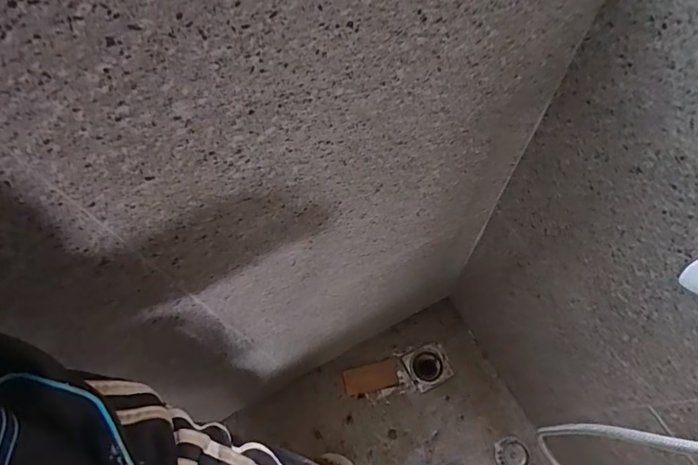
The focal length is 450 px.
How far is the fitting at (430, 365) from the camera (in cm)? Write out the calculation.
Endpoints: (409, 376), (447, 356)
Physical size ~ 12.7 cm
Size in the image = sqrt((447 - 409)**2 + (376 - 356)**2) = 43 px
Depth = focal length * physical size / size in the image = 450 * 12.7 / 43 = 132.9 cm
